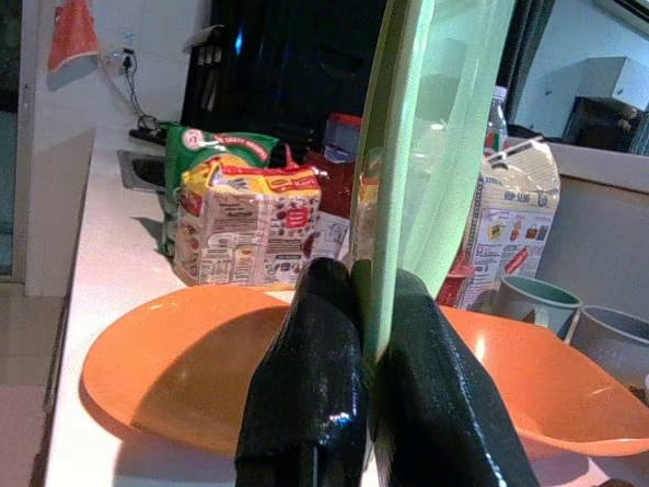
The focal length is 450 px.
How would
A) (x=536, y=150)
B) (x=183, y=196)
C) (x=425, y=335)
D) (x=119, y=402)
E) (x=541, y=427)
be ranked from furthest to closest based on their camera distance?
(x=536, y=150), (x=183, y=196), (x=541, y=427), (x=119, y=402), (x=425, y=335)

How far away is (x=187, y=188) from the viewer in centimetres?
47.3

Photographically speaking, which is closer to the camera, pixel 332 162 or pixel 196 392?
pixel 196 392

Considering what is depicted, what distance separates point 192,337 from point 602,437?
0.995 ft

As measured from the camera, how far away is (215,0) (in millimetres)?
623

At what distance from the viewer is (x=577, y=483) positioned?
304 millimetres

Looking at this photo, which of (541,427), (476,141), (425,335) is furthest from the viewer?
(541,427)

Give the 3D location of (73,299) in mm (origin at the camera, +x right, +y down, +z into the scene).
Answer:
(-227, 51, 398)

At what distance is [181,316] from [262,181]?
189mm

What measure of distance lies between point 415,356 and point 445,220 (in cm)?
14.0

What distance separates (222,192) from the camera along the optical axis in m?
0.453

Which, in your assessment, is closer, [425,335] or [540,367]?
[425,335]

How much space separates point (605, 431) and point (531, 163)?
0.366m

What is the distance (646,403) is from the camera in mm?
323

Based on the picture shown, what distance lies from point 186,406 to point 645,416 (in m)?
0.306

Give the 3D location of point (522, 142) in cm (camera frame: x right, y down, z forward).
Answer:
(26.3, -13.4, 59.1)

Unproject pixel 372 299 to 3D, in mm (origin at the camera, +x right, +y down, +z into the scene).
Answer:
(7, 9, 69)

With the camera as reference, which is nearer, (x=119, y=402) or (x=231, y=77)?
(x=119, y=402)

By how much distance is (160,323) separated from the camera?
35.5cm

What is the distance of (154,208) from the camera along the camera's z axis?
761 mm

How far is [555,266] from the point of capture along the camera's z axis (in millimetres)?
606

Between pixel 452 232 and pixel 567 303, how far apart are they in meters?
0.364

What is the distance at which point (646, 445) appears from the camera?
262 millimetres
